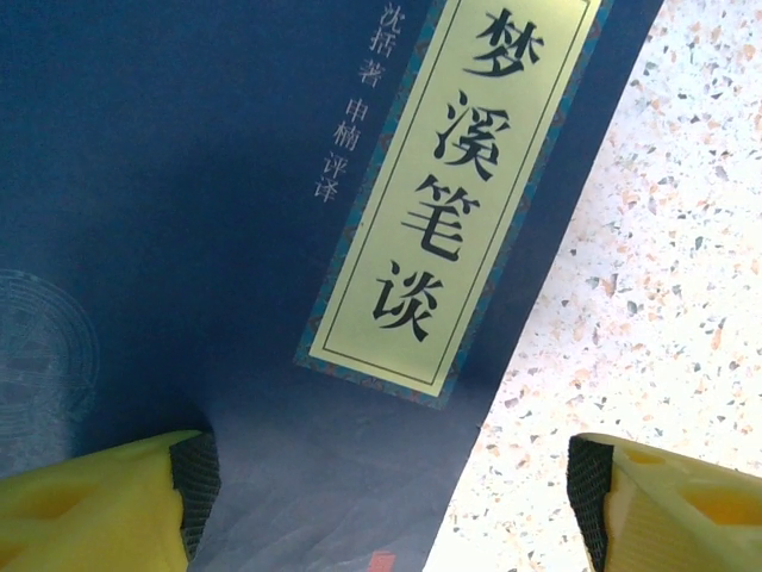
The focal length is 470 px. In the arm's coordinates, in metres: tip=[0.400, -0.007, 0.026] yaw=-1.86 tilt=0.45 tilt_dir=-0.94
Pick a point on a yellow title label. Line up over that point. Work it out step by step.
Yellow title label: at (458, 203)
Spot straight below the gripper: (372, 430)
Error right in the image: about 0.018 m
Error up in the image: about 0.050 m
Image right, in the arm's axes = (cos(yaw), sin(yaw)) = (cos(-1.86), sin(-1.86)) = (-0.285, -0.958)
Image up, in the arm's axes = (-sin(yaw), cos(yaw)) = (0.958, -0.285)
Move = error right * image right + error up * image up = 0.018 * (-0.285, -0.958) + 0.050 * (0.958, -0.285) = (0.043, -0.031) m
Goal = tip + move = (0.400, -0.007) + (0.043, -0.031) = (0.443, -0.038) m
Length of the move = sqrt(0.043^2 + (-0.031)^2) = 0.053 m
Already lined up (within 0.02 m)? 0.053 >= 0.02, so no
